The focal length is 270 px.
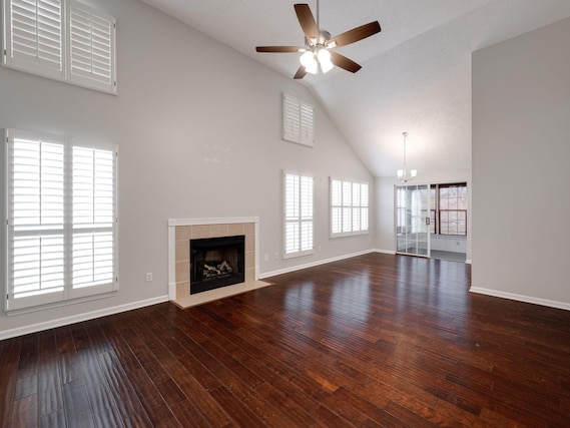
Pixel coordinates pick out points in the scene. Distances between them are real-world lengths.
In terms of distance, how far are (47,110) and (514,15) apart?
5.99 metres

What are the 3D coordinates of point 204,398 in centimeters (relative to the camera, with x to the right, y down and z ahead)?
(-58, 135, 203)

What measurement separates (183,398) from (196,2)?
4.63m

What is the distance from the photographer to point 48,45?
3183 mm

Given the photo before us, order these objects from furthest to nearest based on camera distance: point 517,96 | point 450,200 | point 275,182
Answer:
point 450,200
point 275,182
point 517,96

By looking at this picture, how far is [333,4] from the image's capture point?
3.62m

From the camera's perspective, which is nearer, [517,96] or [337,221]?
[517,96]

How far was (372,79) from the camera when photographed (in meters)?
5.39

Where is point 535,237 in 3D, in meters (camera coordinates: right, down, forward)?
(3.61, 0.33, 3.78)

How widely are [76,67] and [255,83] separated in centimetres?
276

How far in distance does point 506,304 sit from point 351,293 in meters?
2.20

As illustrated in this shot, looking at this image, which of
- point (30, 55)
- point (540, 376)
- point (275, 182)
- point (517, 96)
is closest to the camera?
point (540, 376)

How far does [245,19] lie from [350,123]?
11.5 ft

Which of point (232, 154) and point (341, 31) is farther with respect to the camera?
point (232, 154)

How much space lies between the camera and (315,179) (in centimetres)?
641

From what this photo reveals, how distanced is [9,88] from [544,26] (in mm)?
6602

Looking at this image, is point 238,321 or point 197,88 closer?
point 238,321

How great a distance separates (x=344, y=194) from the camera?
727 cm

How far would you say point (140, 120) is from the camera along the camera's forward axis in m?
3.86

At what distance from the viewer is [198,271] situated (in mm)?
4575

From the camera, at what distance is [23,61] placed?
304 centimetres

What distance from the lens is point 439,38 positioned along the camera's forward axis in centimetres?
423

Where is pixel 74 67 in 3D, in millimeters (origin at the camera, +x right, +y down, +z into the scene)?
(-2458, -1717, 3328)
